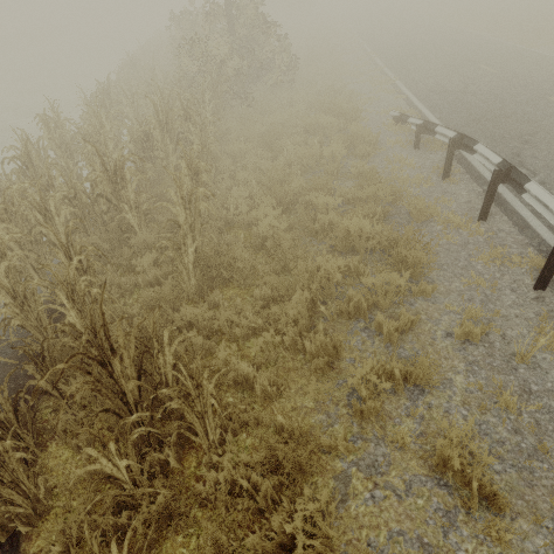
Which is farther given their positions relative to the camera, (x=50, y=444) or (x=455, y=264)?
(x=455, y=264)

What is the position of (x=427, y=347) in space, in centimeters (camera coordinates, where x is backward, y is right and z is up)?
(-477, 184, -88)

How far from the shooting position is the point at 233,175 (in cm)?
953

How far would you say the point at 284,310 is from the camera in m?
5.18

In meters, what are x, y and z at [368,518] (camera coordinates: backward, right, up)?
(-3.27, 0.79, -2.10)

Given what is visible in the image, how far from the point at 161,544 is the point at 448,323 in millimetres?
4166

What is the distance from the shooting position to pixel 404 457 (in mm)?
3674

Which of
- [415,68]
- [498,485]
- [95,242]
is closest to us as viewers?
[498,485]

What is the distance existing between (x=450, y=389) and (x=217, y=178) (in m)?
6.86

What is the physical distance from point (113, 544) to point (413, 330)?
403cm

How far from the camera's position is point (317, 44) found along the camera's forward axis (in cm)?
2659

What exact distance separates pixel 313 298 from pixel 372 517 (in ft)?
8.30

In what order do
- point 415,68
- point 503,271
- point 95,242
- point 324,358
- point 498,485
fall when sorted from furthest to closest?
point 415,68
point 95,242
point 503,271
point 324,358
point 498,485

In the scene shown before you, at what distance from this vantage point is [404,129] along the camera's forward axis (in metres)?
11.3

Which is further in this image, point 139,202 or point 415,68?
point 415,68

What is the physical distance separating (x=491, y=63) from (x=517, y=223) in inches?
547

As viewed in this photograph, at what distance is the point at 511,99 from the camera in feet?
40.4

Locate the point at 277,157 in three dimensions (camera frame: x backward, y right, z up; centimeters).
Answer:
(-1045, -2, 330)

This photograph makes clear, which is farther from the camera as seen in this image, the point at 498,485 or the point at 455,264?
the point at 455,264

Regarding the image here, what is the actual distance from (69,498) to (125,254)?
3.90 meters

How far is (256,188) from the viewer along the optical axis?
8.70 m

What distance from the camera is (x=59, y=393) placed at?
158 inches
